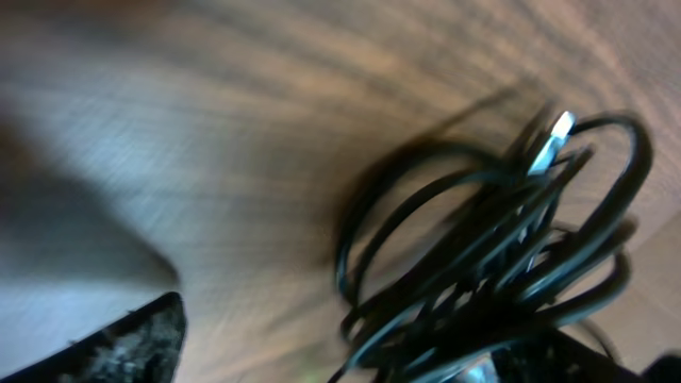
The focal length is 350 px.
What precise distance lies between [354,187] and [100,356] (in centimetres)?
7.4

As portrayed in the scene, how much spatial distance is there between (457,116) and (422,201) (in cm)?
3.6

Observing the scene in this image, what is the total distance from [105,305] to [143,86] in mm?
62

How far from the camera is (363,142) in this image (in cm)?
9.8

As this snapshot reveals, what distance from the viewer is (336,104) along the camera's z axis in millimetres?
85

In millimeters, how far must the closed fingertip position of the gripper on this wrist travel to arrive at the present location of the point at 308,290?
42

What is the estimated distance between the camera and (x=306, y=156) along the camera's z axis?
91 mm

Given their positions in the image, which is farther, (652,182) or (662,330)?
(662,330)

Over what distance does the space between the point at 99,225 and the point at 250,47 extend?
0.050 m

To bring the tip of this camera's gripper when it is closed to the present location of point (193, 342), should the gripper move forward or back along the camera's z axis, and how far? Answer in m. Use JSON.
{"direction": "forward", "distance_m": 0.025}

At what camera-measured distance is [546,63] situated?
116mm

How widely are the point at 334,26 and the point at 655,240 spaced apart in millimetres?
711

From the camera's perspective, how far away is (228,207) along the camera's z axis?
8.9 cm

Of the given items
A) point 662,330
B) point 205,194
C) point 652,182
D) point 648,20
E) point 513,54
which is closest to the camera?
point 205,194

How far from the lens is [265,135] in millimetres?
81

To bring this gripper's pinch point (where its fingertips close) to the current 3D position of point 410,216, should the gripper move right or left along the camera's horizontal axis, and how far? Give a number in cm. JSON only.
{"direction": "right", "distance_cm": 2.8}

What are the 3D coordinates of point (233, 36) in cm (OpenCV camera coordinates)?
(-2.0, -2.9, 6.4)

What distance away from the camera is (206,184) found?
0.081 metres

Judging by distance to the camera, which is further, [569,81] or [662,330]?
[662,330]

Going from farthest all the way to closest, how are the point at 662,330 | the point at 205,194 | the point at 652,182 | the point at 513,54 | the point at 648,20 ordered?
1. the point at 662,330
2. the point at 652,182
3. the point at 648,20
4. the point at 513,54
5. the point at 205,194

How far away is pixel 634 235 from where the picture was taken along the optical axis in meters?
0.473

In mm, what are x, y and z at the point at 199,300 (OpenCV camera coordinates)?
(-44, 34, 107)

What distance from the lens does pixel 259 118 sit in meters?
0.077

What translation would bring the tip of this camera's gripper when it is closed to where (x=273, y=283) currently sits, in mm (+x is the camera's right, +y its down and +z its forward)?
(-23, -2, 26)

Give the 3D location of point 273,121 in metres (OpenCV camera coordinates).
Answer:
(-0.016, -0.016, 0.080)

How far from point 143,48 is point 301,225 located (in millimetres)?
64

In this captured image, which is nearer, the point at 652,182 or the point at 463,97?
the point at 463,97
